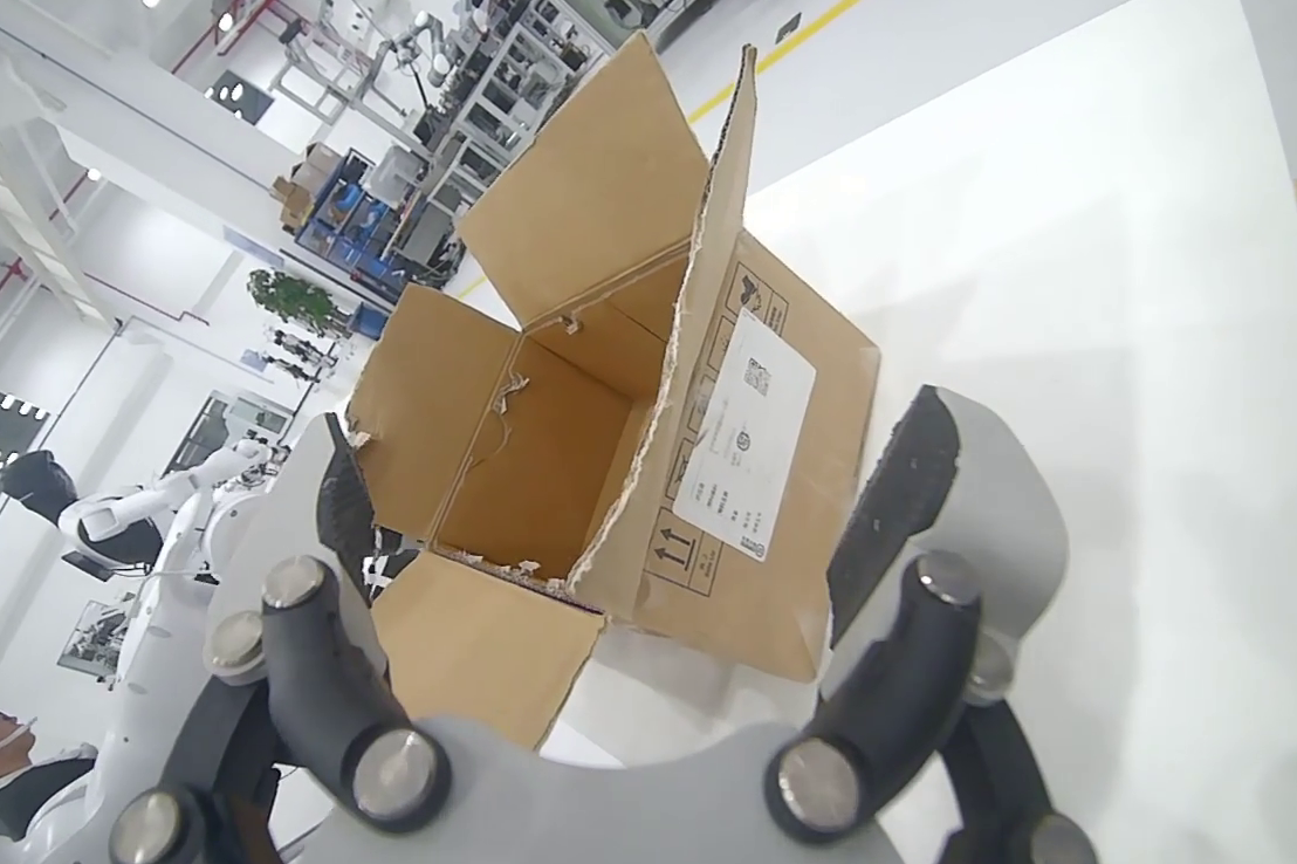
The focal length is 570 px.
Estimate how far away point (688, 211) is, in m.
0.354
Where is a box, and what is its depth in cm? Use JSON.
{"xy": [550, 470], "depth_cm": 57.7}
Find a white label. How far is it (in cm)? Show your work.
Pixel: (738, 470)
Endpoints: (718, 536), (779, 337)
Apparent size = √((779 - 718)² + (536 - 337)²) = 208 px
Actual size ≈ 12.3 cm
Depth = focal length · actual size / apparent size = 570 · 12.3 / 208 = 33.7 cm
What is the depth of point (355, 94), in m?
5.253
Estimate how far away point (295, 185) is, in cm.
523.7
